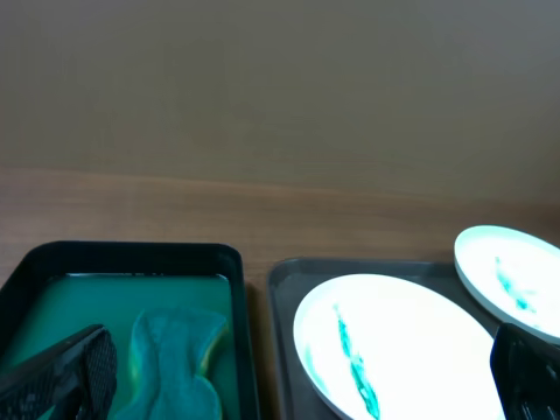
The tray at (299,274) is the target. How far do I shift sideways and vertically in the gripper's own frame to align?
6mm left, then 175mm down
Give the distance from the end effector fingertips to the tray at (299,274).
325mm
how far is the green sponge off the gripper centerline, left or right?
93mm left
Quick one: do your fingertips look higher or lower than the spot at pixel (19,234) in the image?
lower
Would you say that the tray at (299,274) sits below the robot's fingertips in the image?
no
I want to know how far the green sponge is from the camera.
280mm
